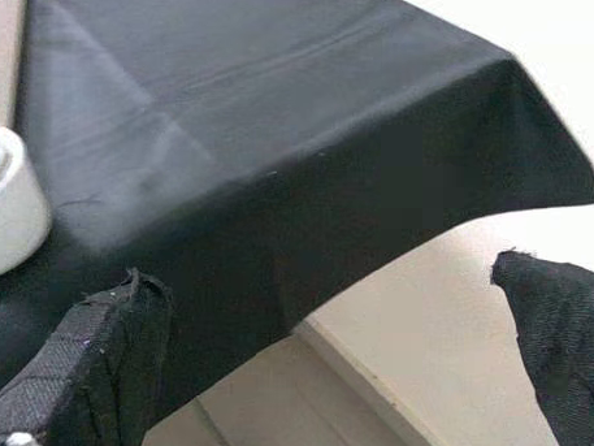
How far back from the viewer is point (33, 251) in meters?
0.20

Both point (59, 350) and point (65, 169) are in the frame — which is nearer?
point (59, 350)

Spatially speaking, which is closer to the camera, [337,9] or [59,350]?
[59,350]

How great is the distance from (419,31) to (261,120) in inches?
5.45

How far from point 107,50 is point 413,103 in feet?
0.61

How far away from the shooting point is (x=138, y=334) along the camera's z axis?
0.09 metres

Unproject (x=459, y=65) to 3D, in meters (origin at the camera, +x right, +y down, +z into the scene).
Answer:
(0.096, -0.093, 0.314)

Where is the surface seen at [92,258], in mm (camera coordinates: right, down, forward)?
(-80, 14, 208)

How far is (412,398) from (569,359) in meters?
0.77

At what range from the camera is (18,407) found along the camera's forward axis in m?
0.06

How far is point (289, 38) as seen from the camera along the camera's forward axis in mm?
333

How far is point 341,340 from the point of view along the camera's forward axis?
873 millimetres

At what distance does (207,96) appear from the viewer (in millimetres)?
286

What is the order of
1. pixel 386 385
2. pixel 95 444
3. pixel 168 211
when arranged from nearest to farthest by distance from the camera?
pixel 95 444 < pixel 168 211 < pixel 386 385

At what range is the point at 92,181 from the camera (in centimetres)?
23.9

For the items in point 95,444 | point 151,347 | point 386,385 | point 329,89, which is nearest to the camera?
point 95,444

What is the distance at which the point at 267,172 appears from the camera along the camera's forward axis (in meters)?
0.25

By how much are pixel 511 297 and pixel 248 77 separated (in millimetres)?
231

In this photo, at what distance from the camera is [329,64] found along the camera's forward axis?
0.31 m

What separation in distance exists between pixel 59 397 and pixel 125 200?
6.84 inches

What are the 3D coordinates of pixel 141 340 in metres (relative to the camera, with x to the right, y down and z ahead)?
(-0.026, 0.019, 0.087)

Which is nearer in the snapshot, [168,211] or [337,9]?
[168,211]
